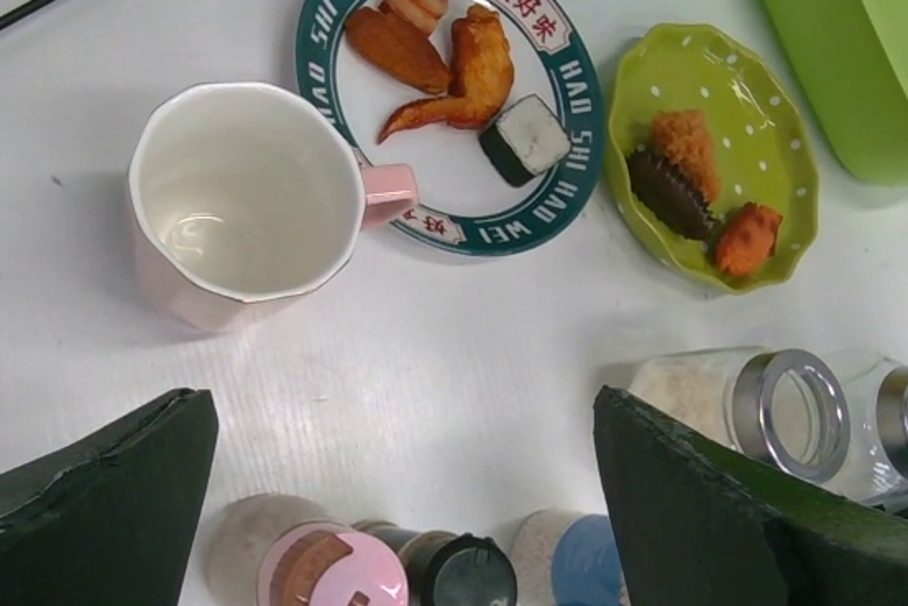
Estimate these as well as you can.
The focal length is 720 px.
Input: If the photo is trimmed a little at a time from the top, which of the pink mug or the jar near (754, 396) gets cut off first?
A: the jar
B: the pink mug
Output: B
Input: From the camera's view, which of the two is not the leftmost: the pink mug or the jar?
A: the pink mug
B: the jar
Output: B
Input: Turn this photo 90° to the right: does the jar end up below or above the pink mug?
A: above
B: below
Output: B
